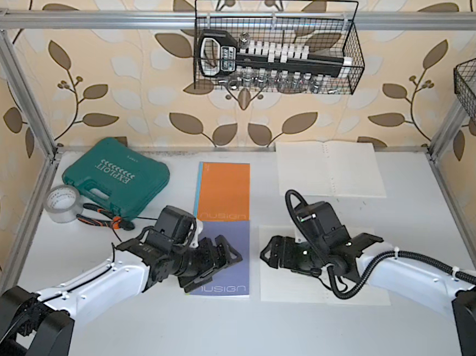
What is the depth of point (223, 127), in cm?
120.9
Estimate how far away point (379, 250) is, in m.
0.637
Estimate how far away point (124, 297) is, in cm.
59.8
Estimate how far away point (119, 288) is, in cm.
57.0
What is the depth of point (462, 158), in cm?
115.9
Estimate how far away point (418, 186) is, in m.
1.137
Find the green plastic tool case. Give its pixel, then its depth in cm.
(109, 175), 110.6 cm
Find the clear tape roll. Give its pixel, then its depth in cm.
(64, 203), 110.3 cm
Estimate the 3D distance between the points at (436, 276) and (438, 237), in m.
0.573
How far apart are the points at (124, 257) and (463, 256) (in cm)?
85.0
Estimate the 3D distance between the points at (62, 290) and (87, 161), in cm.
69.5
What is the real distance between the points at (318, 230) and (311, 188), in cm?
41.7
